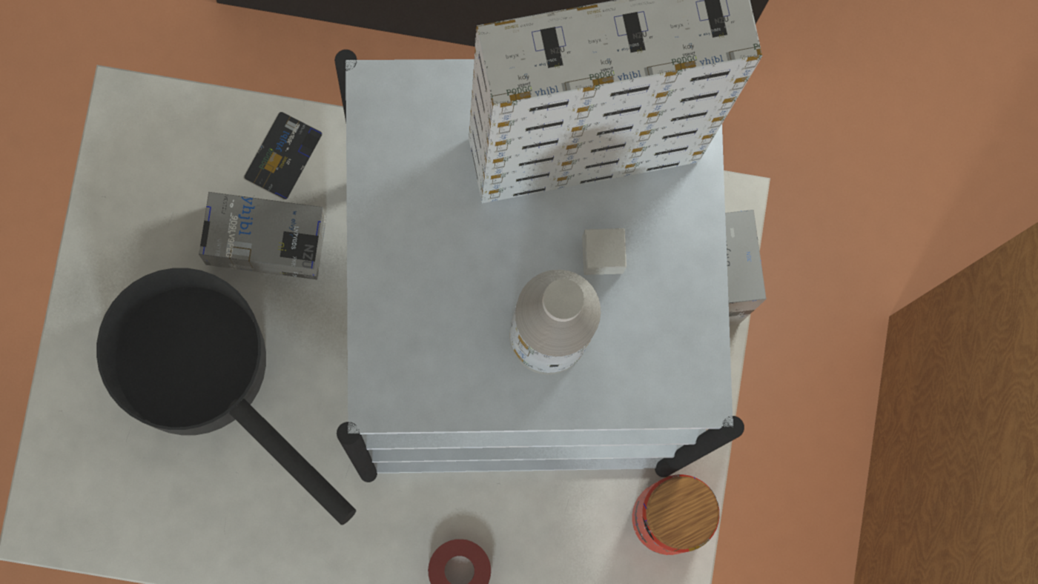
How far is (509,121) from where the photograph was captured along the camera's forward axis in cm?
138.9

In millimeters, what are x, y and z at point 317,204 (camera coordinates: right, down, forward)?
(-222, -97, 2166)

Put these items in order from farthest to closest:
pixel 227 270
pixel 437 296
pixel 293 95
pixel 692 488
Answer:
pixel 293 95 → pixel 227 270 → pixel 692 488 → pixel 437 296

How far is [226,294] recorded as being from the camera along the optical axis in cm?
212.9

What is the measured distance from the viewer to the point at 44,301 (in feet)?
9.568

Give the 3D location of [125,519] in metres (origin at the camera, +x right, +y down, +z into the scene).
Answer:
(-0.420, 0.244, 2.104)

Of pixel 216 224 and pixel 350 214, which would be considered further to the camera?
pixel 216 224

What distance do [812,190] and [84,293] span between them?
49.70 inches

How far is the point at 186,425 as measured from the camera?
6.950ft

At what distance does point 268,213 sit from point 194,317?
0.482 ft

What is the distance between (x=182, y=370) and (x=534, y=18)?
0.909 meters

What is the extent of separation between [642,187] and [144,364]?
706 millimetres

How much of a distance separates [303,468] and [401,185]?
0.458 metres

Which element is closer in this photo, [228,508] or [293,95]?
[228,508]

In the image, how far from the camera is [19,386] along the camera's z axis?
289.5 cm

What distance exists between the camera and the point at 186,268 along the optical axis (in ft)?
6.736

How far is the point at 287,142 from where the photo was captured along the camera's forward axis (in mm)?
2175

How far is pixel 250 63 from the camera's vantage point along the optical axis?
9.797 ft

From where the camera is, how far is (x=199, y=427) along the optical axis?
2.038 metres

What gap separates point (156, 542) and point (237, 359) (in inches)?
8.36

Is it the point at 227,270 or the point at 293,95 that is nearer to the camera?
the point at 227,270

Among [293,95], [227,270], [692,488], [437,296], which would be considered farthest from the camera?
[293,95]

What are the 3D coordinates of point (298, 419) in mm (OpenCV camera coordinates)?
(-238, 137, 2128)
